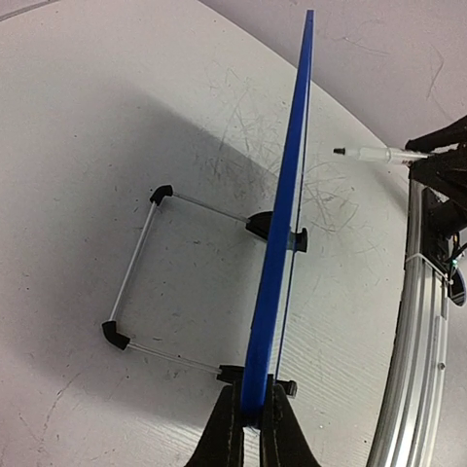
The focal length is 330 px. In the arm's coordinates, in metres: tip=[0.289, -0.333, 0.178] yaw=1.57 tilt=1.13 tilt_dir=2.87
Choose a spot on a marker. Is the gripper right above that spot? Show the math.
Marker: pixel (376, 155)
Spot straight below the gripper: (146, 409)
Error right in the image ≈ 0.071 m
Error up in the image ≈ 0.130 m
Image right, in the arm's axes = (cos(yaw), sin(yaw)) = (cos(1.57), sin(1.57)) = (0.001, 1.000)
Image up, in the arm's axes = (-sin(yaw), cos(yaw)) = (-1.000, 0.001)
Move = error right × image right + error up × image up = 0.071 × (0.001, 1.000) + 0.130 × (-1.000, 0.001) = (-0.130, 0.071) m
New position = tip + move = (0.289, -0.333) + (-0.130, 0.071) = (0.159, -0.262) m
Length of the move = √((-0.130)² + 0.071²) = 0.148 m
Lined up (within 0.02 m)? 0.148 ≥ 0.02, so no
